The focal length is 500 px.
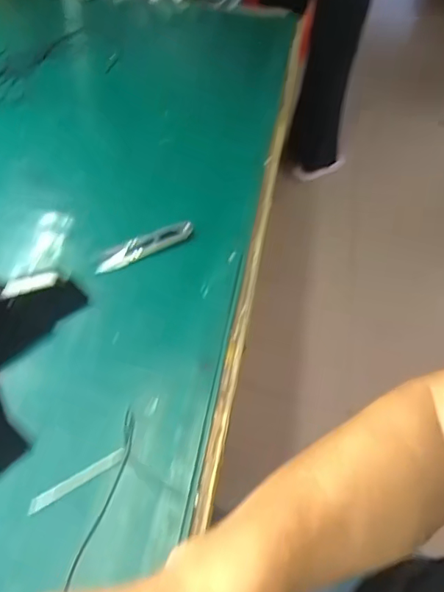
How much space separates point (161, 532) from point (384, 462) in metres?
0.151

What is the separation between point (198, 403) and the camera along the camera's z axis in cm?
39.2

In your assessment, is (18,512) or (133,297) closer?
(18,512)

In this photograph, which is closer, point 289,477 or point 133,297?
point 289,477

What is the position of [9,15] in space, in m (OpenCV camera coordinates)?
(-0.365, -0.481, 0.816)

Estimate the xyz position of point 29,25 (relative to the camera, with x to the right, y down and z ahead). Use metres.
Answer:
(-0.333, -0.468, 0.825)

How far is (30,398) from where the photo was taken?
393 millimetres

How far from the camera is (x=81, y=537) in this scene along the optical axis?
1.111ft

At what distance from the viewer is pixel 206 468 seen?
0.378 metres

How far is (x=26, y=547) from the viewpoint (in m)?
0.331

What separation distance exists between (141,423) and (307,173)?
1555 mm

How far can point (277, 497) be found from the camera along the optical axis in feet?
0.994

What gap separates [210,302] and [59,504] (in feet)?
0.677

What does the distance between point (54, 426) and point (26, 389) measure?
42mm

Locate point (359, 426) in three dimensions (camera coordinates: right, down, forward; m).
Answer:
(0.090, 0.084, 0.340)

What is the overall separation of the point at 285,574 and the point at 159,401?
15.7 cm

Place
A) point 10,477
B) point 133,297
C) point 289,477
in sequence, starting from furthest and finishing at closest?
1. point 133,297
2. point 10,477
3. point 289,477

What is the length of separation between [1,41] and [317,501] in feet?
2.641

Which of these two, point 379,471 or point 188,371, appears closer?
point 379,471

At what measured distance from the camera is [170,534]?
34.2 cm

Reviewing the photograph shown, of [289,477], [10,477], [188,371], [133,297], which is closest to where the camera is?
[289,477]

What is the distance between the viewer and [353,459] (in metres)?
0.322

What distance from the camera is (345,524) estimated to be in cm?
29.8
